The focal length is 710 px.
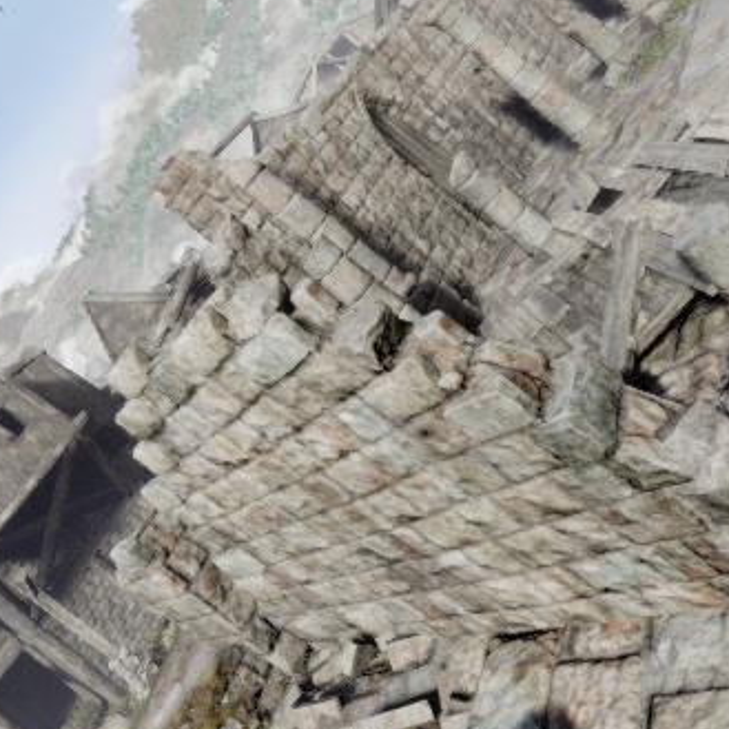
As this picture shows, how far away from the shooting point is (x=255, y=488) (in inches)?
271

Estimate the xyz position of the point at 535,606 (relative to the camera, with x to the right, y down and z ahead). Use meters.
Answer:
(1.36, 1.99, 6.40)

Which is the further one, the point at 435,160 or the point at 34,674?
the point at 34,674

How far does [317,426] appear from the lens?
18.8 feet

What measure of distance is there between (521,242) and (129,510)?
15950 mm

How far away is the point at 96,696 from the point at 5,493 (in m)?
7.84

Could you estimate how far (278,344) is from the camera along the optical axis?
16.6ft

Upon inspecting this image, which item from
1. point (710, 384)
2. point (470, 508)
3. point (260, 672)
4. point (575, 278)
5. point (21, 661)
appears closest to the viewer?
point (470, 508)

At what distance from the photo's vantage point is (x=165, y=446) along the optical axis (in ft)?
23.0

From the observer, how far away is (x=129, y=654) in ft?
60.9

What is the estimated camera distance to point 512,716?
6.23 m

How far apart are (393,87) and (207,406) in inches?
460

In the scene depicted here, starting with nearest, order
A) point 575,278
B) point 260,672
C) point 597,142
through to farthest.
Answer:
point 260,672 < point 575,278 < point 597,142

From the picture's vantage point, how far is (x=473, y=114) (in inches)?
661

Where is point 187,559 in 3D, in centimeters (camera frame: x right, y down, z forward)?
(-226, 242, 879)

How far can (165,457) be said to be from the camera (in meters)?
7.06

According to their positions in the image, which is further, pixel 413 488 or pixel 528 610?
pixel 528 610

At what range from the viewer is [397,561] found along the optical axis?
680 cm

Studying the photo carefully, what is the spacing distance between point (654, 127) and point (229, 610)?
29.3 feet

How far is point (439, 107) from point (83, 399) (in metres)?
14.8

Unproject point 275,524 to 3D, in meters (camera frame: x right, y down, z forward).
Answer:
(-0.94, 1.60, 7.25)

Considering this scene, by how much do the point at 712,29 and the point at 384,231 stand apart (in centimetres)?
601

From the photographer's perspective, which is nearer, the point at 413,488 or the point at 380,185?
the point at 413,488
